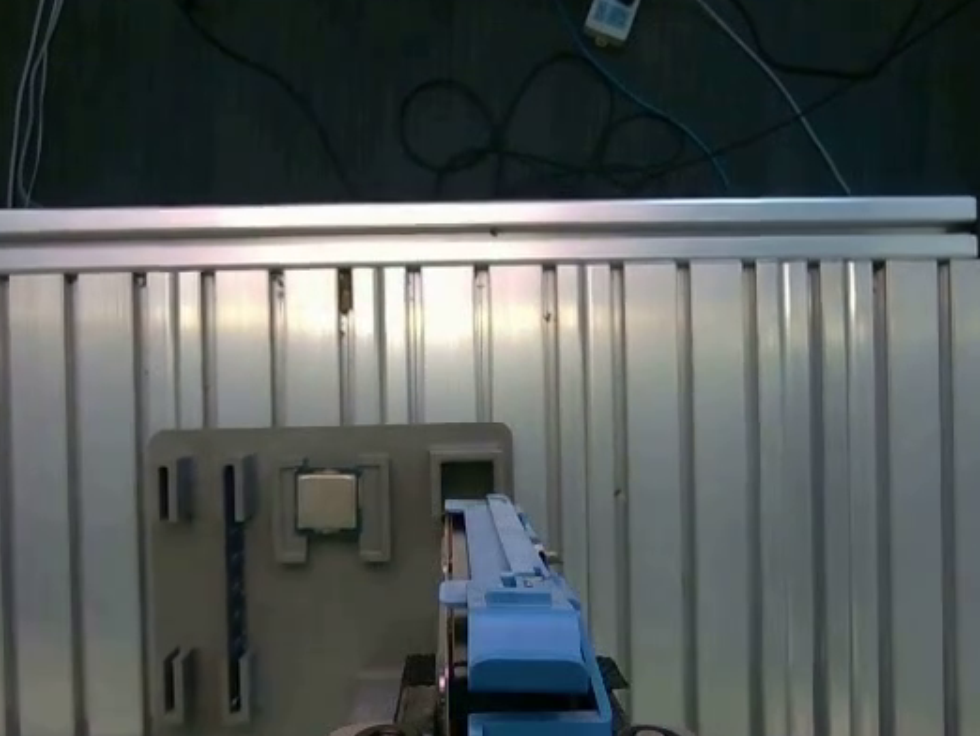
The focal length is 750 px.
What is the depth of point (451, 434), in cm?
42.9
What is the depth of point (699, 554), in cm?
44.0
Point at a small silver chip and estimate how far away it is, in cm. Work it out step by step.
Position in the image: (329, 509)
Endpoints: (327, 472), (327, 532)
Span in pixels = 532 - 472 = 60 px
True span ≈ 3.3 cm
Distance = focal length × true span / span in pixels = 750 × 3.3 / 60 = 41.2 cm
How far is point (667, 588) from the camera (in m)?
0.440
